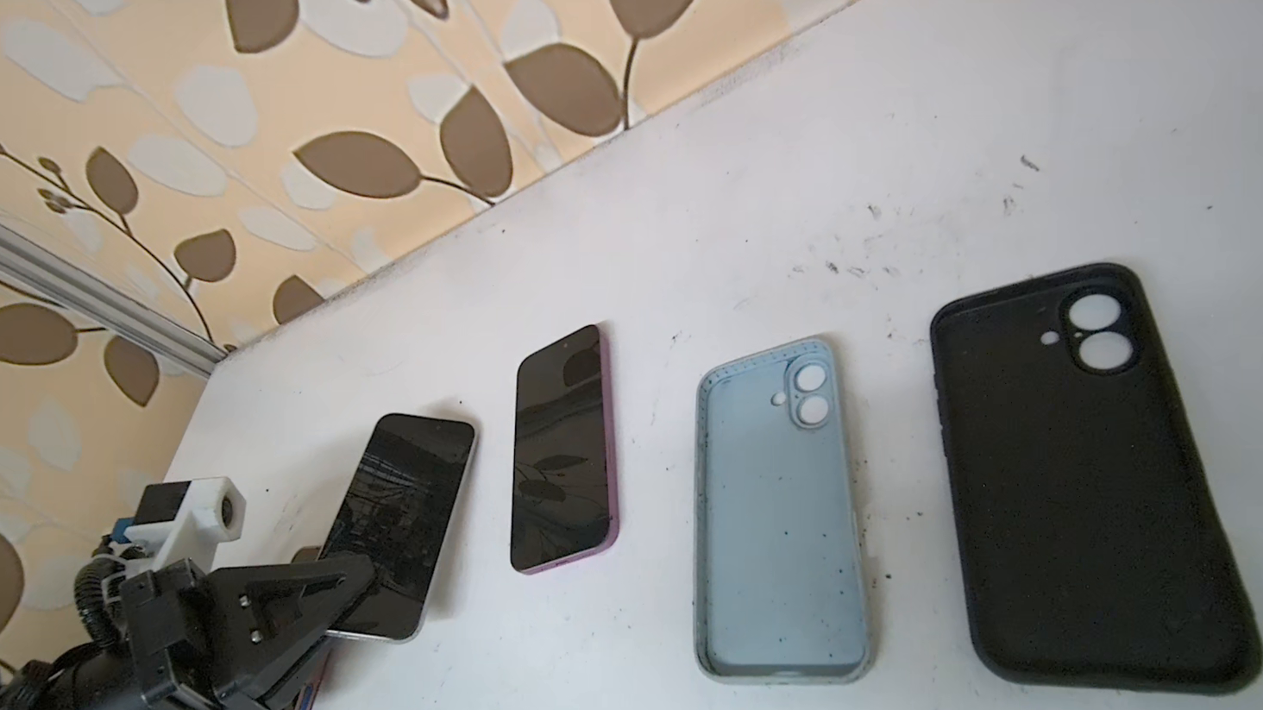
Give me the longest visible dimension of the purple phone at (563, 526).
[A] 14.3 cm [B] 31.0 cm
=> A
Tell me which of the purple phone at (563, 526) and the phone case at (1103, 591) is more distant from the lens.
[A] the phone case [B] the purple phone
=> B
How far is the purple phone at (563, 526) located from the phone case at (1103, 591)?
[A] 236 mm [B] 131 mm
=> A
